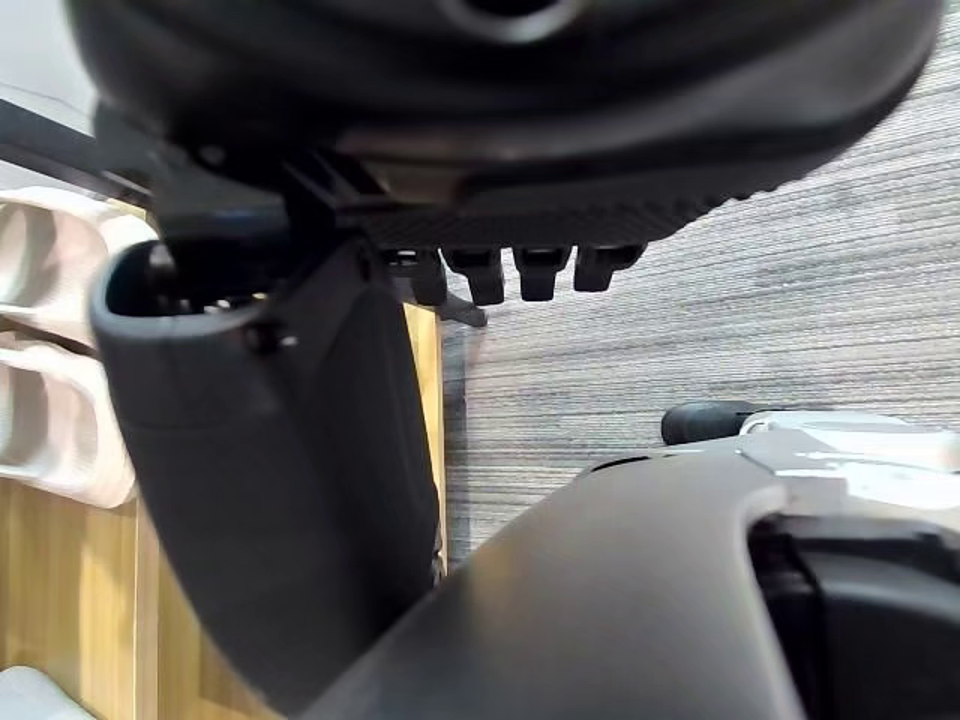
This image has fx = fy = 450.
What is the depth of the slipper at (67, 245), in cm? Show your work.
Actual span ≈ 8.6 cm
Endpoints: (41, 329), (83, 197)
Apparent span = sqrt((83 - 41)^2 + (329 - 197)^2) = 139 px
Depth = focal length * actual span / apparent span = 450 * 8.6 / 139 = 27.8 cm
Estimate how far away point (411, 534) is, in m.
0.065
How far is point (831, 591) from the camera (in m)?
0.052
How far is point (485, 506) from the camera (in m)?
0.636
